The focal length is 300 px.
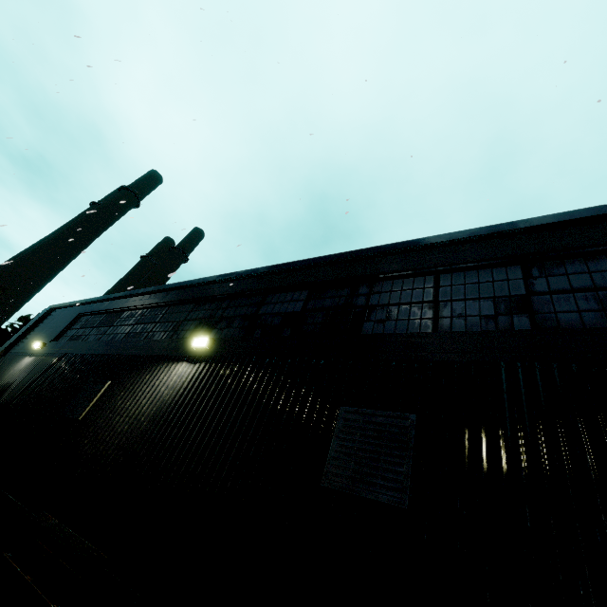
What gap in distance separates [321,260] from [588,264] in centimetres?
450

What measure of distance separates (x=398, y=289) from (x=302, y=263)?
99.8 inches

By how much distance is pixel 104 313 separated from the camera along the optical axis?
1173 centimetres

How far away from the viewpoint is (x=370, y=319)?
17.7ft

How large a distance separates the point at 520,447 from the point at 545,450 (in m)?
0.20

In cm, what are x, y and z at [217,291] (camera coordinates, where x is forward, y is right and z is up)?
(846, -239, 33)

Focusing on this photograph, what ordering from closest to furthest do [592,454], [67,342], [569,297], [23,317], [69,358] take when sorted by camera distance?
[592,454], [569,297], [69,358], [67,342], [23,317]

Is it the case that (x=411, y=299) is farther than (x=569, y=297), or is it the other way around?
(x=411, y=299)

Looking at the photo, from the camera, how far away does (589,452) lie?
2805 millimetres

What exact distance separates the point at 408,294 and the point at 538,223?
7.45ft

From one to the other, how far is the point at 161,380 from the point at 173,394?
2.28ft

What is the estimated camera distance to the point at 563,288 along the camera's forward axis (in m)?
4.20

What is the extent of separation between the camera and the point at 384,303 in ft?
18.1

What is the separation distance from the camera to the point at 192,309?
870 cm

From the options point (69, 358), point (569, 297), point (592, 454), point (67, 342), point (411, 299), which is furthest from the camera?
point (67, 342)

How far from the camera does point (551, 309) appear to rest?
407 cm

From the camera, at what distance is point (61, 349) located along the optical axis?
10.6 metres

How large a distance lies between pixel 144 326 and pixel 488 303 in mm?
9035

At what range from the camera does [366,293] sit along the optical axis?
5914 mm

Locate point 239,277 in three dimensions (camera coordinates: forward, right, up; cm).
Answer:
(833, -176, 72)

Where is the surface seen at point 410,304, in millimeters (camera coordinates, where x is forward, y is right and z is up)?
(5219, 1835, -24)

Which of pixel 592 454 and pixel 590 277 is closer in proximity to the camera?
pixel 592 454

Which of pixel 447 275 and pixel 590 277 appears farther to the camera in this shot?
pixel 447 275
